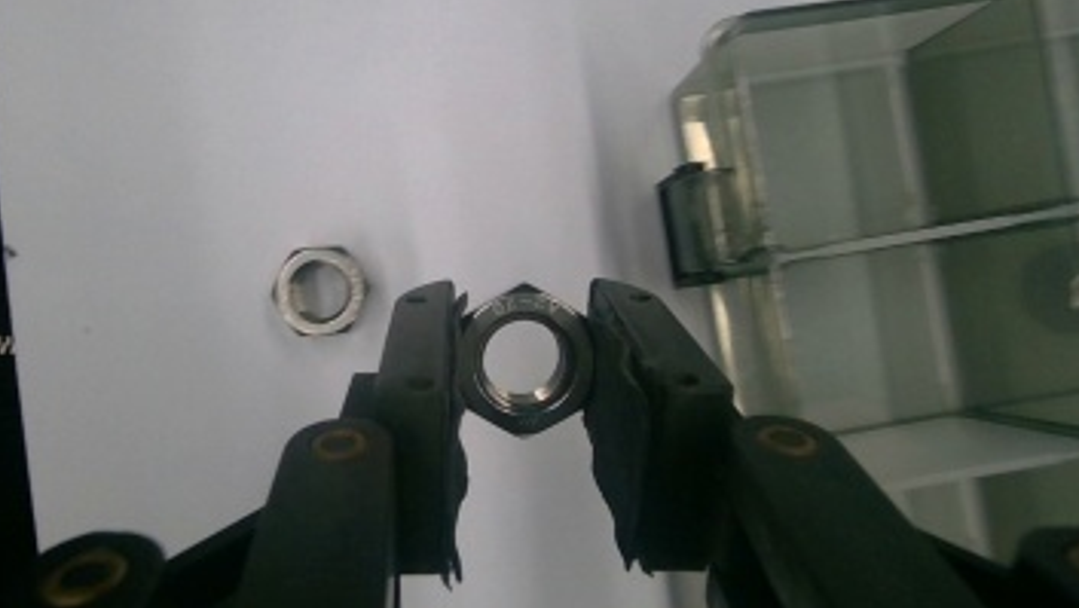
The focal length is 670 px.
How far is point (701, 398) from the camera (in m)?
0.072
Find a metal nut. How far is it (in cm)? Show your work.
Pixel: (313, 325)
Edges: (273, 291), (365, 291)
Size in pixels = 365 - 273 = 92 px
Real size ≈ 2.2 cm
Depth = focal length × real size / size in pixels = 670 × 2.2 / 92 = 16.0 cm
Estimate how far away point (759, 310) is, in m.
0.135
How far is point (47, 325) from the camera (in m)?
0.166
